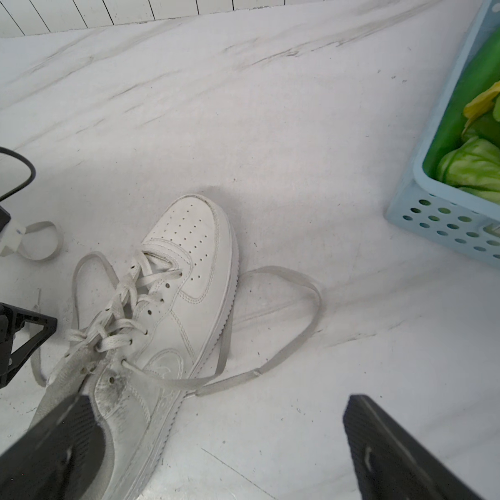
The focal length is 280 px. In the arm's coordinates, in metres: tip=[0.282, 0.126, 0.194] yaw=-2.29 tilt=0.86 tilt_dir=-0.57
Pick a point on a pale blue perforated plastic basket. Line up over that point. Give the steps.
Pale blue perforated plastic basket: at (436, 211)
Where the gripper would land: (251, 386)
Gap right in the picture ≈ 0.159 m
Gap up in the picture ≈ 0.127 m
Picture right, in the arm's axes = (cos(yaw), sin(yaw)) = (cos(-2.29), sin(-2.29)) = (-0.659, -0.752)
Picture up, in the arm's axes = (-sin(yaw), cos(yaw)) = (0.752, -0.659)
Move = gap right * picture right + gap up * picture up = 0.159 * (-0.659, -0.752) + 0.127 * (0.752, -0.659) = (-0.009, -0.203) m
New position = tip + move = (0.282, 0.126) + (-0.009, -0.203) = (0.273, -0.077) m
Length of the move = sqrt((-0.009)^2 + (-0.203)^2) = 0.203 m
Lined up already (within 0.02 m)? 0.203 >= 0.02, so no
